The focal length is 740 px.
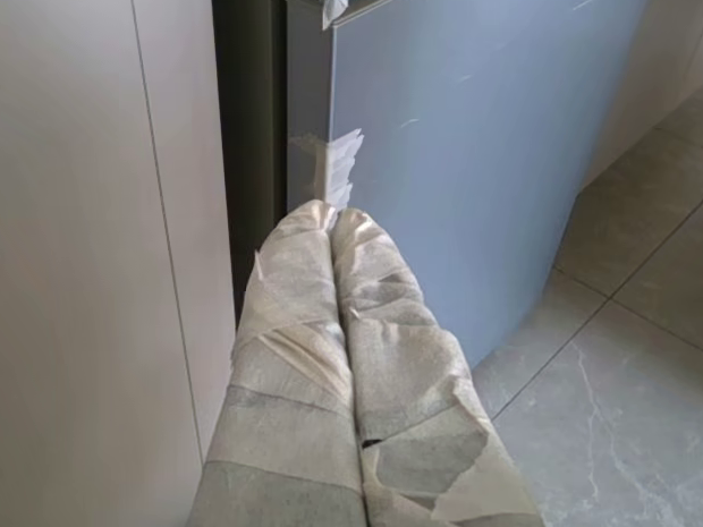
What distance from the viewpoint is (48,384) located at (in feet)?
1.93

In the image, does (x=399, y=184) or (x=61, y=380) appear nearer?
(x=61, y=380)

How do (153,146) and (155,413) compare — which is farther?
(155,413)

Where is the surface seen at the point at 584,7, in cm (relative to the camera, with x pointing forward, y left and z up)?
(83.4, -24.4, 27.5)

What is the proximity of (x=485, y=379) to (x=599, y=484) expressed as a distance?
0.23 m

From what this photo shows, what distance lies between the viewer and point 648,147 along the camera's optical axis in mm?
1790

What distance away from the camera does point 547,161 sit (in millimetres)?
1002

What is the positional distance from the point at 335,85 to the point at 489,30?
8.38 inches

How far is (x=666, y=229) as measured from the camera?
1595mm

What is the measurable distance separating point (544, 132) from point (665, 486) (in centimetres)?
60.2

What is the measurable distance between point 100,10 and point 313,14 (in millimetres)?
151

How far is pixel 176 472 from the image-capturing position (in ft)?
2.73

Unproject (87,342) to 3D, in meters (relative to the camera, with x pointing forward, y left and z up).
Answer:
(0.600, 0.223, -0.066)

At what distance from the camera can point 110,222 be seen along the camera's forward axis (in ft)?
1.80

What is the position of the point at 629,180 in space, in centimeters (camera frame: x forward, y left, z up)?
(170.3, -59.3, 18.0)

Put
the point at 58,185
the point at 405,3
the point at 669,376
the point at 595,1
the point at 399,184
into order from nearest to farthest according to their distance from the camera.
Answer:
the point at 58,185 → the point at 405,3 → the point at 399,184 → the point at 595,1 → the point at 669,376

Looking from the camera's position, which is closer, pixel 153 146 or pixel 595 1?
pixel 153 146

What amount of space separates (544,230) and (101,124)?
80.5cm

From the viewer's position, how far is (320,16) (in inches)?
20.50

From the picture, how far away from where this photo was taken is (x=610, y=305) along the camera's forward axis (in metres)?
1.43

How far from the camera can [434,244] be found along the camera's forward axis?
847mm

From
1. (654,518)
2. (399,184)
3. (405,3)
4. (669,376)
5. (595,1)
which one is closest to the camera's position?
(405,3)

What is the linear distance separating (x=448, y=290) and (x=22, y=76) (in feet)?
2.09
